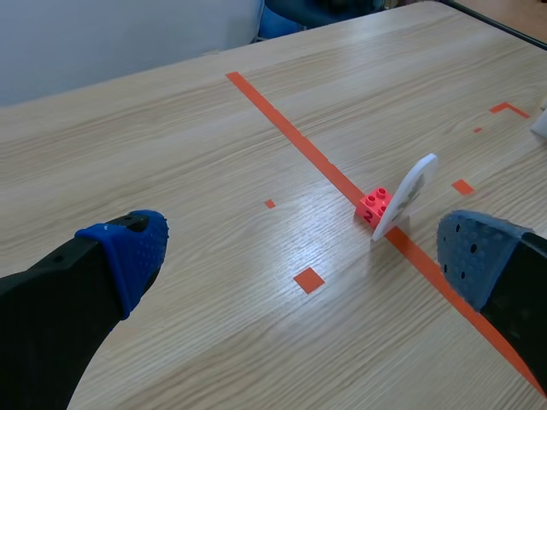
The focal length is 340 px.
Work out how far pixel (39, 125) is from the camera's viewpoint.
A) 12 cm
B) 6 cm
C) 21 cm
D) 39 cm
D
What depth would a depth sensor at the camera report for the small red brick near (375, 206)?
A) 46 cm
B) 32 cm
B
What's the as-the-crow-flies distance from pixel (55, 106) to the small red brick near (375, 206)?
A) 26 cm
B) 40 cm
B
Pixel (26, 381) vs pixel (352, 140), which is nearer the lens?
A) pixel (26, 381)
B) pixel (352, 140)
A
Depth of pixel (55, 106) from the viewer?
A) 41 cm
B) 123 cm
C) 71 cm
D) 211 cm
A
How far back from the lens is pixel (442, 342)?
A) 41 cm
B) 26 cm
B
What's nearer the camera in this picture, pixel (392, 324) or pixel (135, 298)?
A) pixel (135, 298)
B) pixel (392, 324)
A
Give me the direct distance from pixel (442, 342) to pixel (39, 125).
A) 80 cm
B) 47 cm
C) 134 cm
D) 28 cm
B
